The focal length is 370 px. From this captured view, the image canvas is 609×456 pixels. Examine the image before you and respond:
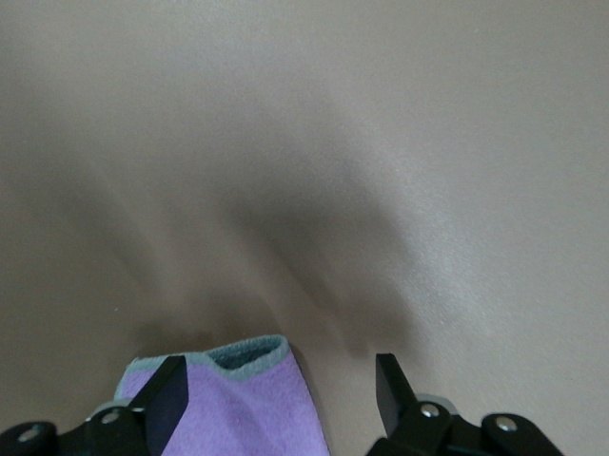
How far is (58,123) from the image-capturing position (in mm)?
185

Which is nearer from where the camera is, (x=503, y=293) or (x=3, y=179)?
(x=503, y=293)

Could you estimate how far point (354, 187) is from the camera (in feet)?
0.56

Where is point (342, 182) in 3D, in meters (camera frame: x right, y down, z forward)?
(0.016, -0.022, 0.172)

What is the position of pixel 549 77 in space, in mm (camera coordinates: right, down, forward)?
(108, -68, 162)

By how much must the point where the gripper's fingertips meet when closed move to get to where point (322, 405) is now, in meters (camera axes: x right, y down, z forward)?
(0.018, 0.024, 0.011)

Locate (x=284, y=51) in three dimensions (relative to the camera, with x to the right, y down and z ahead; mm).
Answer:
(-10, -84, 174)

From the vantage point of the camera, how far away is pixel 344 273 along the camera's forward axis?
17.3 cm

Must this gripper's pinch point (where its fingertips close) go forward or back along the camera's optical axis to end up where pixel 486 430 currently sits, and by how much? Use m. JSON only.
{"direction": "back", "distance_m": 0.067}

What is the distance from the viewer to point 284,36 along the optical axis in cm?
17.3

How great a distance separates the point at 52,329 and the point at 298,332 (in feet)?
0.42

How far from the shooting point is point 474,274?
16.7cm

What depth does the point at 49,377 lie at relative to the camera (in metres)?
0.19

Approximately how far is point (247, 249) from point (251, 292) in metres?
0.02

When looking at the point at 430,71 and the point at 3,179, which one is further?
the point at 3,179

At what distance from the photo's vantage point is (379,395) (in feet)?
0.47

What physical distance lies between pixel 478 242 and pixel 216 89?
5.61 inches

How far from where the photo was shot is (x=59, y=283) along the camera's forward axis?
187mm

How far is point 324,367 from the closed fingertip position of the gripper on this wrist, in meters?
0.02

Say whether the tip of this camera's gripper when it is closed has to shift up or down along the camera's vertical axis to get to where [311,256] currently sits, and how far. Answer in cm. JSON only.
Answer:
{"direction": "up", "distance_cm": 4.7}

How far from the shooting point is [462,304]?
0.17 m

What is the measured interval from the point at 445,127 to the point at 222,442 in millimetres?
174

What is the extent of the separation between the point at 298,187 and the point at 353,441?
12.3 cm

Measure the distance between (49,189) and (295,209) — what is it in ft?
0.42
